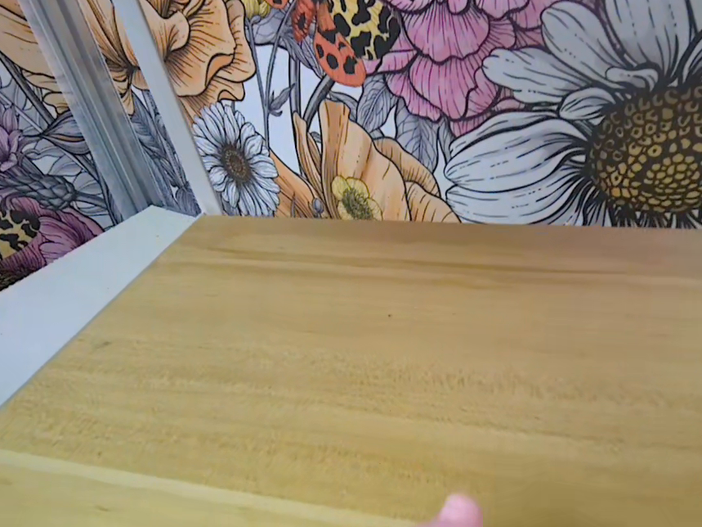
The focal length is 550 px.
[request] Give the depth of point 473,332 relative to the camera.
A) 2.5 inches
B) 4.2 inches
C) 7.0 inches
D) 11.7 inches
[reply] C
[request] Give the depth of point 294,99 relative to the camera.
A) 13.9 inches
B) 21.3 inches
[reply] B
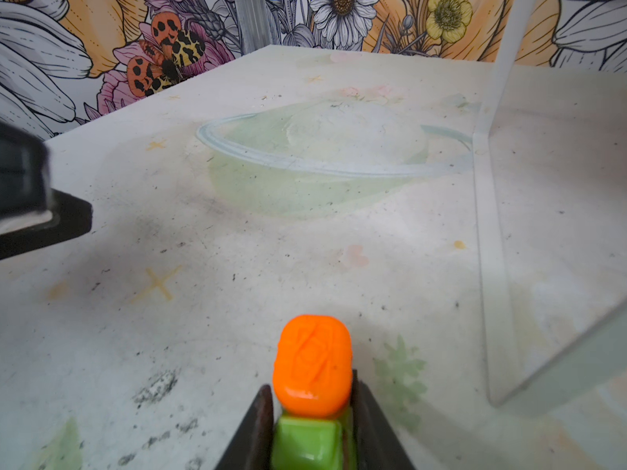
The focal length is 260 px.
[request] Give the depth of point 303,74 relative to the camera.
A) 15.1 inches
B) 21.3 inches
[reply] A
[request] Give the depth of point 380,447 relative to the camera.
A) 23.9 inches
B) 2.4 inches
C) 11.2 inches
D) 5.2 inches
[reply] B
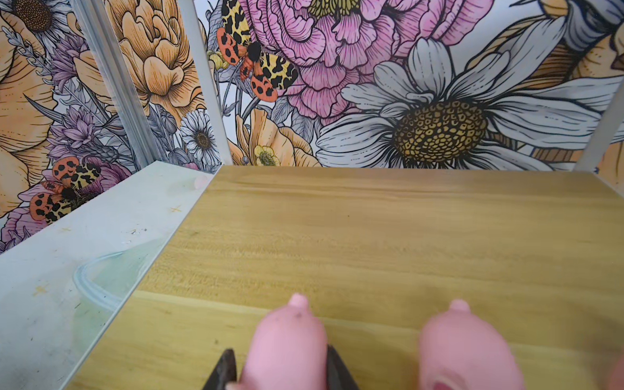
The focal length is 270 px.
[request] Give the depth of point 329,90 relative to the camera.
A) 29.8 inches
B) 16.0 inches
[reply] B
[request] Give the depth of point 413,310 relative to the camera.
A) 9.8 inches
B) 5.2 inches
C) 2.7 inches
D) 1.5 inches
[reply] B
